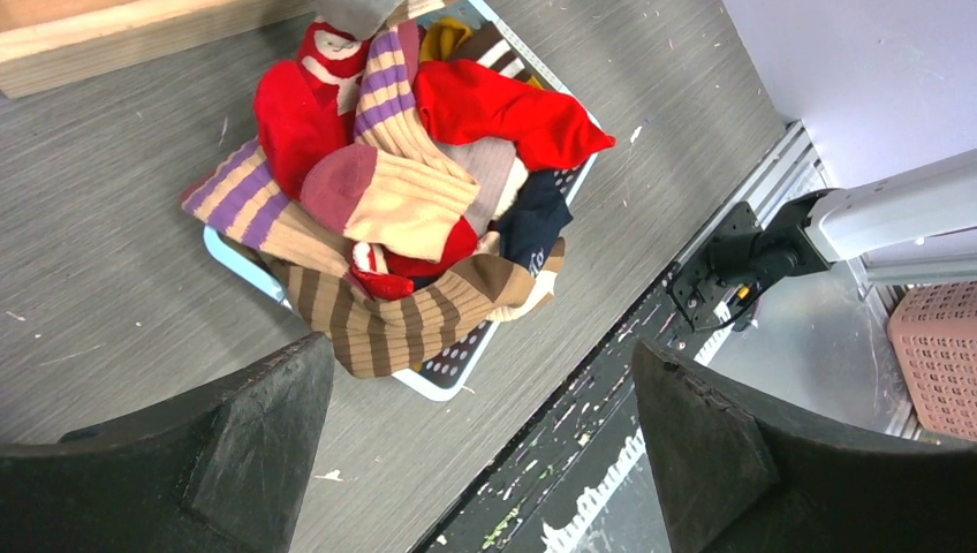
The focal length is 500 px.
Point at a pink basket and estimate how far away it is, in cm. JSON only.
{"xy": [938, 358], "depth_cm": 78.0}
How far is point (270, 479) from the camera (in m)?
0.105
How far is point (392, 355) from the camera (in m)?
0.330
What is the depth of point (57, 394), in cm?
33.4
